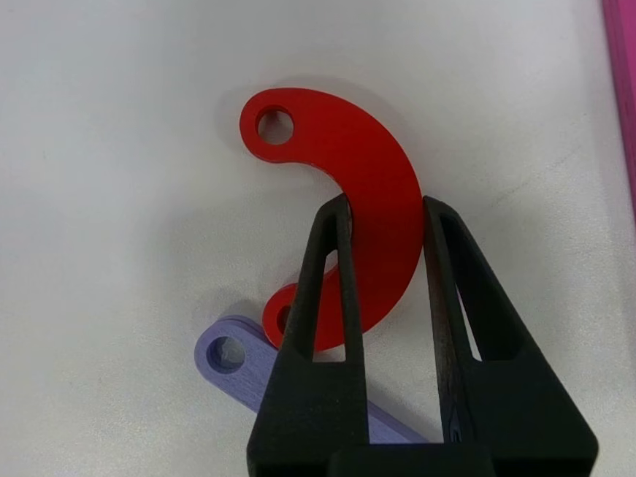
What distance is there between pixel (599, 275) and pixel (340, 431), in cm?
9.2 centimetres.

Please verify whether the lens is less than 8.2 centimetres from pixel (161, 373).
No.

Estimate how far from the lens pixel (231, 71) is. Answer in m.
0.128 metres.

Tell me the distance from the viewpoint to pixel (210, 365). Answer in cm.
12.7 centimetres.

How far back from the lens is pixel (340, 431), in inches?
2.7 inches.

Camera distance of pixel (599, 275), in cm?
12.1 centimetres.

